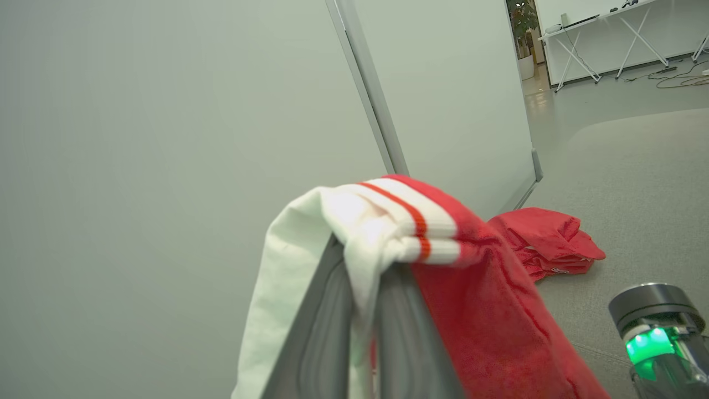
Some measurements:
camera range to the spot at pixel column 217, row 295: 456 mm
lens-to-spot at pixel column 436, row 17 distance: 853 mm
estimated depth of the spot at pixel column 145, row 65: 383 mm
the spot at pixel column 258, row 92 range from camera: 498 mm
